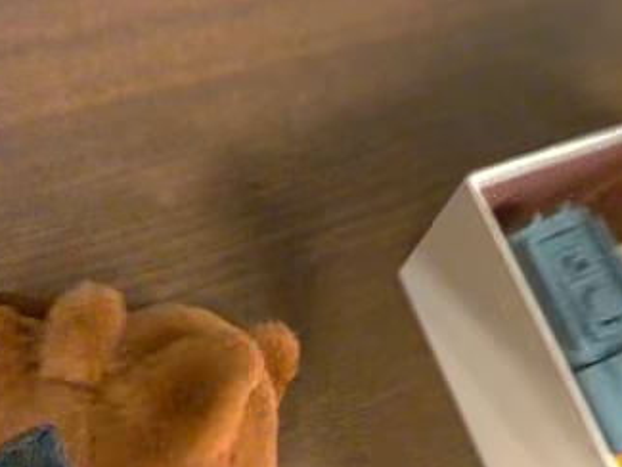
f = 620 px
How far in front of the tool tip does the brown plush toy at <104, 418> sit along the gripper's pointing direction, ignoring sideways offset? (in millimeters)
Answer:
54 mm.
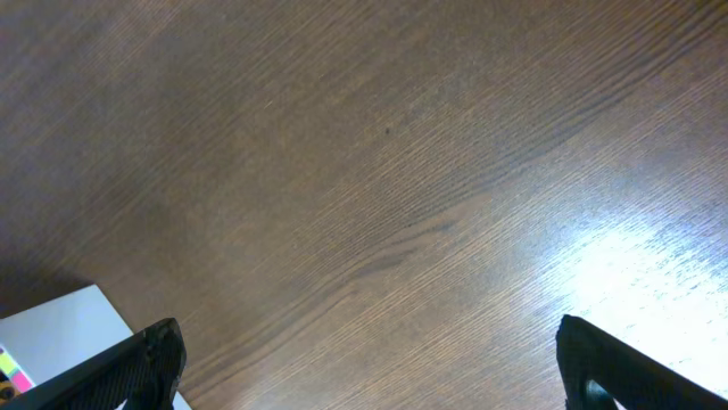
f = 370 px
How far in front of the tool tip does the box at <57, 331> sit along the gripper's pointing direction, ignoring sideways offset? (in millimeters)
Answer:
138 mm.
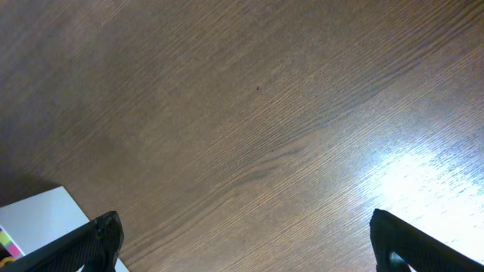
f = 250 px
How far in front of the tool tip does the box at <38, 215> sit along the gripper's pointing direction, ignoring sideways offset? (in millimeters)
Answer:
143 mm.
